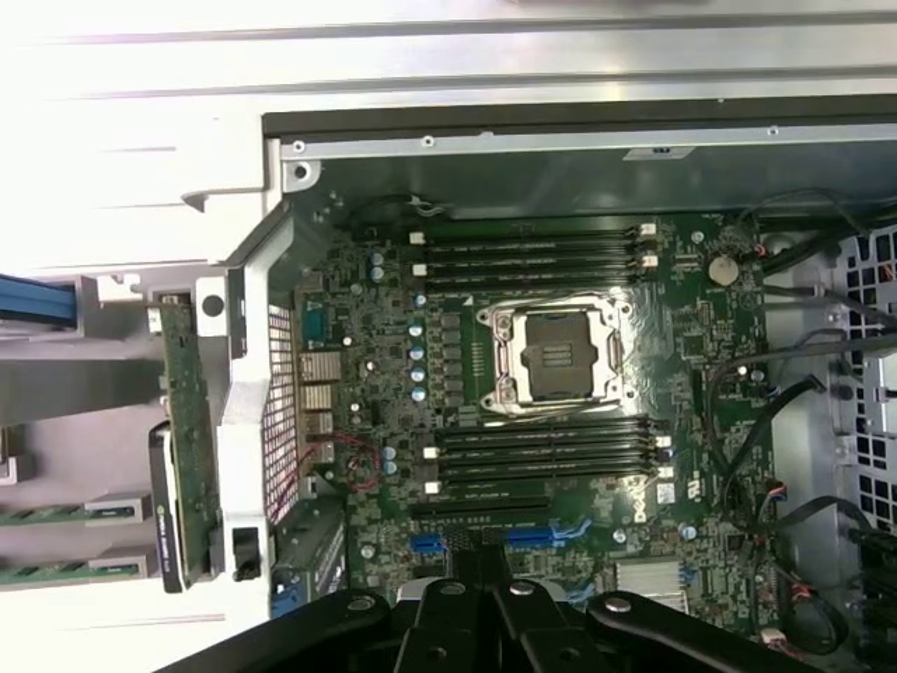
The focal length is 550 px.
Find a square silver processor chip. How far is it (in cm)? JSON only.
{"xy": [558, 347], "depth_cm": 36.2}
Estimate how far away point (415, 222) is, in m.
0.345
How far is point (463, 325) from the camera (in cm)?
36.3
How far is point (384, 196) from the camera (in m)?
0.284
